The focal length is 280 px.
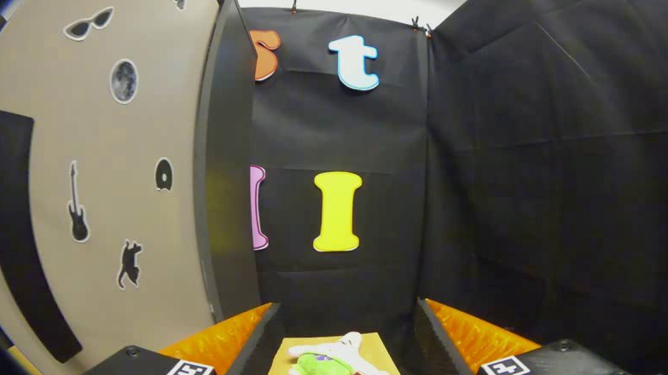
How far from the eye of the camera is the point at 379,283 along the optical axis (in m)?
0.98

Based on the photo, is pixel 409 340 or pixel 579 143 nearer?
pixel 579 143

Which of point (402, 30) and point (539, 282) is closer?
point (539, 282)

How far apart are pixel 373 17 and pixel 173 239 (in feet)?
3.74

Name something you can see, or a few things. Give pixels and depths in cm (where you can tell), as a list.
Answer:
- plush toy [332, 364]: 52.2 cm
- cabinet door [97, 176]

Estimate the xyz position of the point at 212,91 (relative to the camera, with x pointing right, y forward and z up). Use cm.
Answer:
(-18.4, 36.1, 16.3)

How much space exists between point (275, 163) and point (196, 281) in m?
0.58

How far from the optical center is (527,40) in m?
0.47

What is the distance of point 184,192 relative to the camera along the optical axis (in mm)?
323

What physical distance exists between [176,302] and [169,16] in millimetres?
375

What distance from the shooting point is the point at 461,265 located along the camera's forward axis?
802 millimetres

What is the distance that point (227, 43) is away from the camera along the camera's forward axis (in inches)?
15.29

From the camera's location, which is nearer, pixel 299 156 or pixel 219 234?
pixel 219 234

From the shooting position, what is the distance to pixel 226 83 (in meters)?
0.42

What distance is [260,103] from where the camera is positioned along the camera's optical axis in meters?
0.84

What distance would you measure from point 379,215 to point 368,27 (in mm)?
842

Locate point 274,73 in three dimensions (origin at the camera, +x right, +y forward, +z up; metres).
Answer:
(-0.206, 0.839, 0.436)

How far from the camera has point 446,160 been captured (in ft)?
2.96
